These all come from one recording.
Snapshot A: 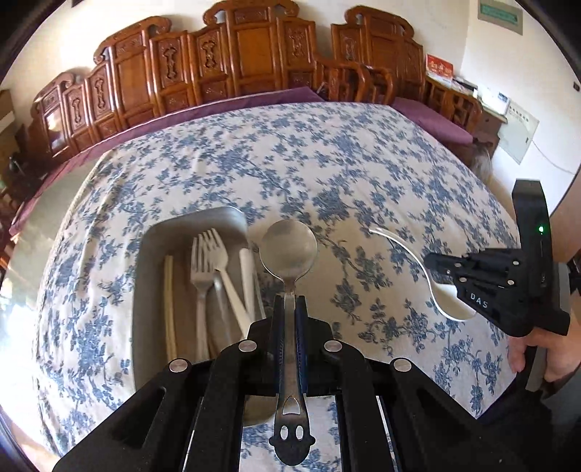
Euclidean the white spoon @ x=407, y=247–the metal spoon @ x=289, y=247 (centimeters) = 19.4
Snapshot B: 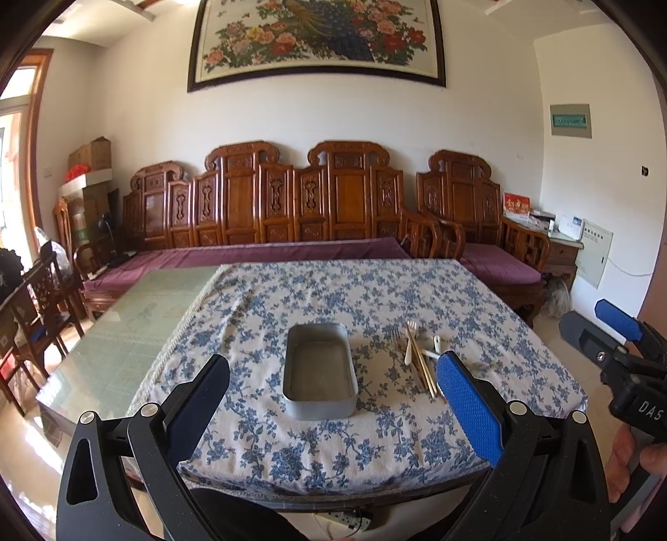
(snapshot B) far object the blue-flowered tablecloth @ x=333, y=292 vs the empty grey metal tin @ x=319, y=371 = blue-flowered tablecloth
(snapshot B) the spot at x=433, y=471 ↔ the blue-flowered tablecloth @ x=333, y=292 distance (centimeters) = 57.3
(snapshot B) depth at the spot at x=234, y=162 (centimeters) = 146.2
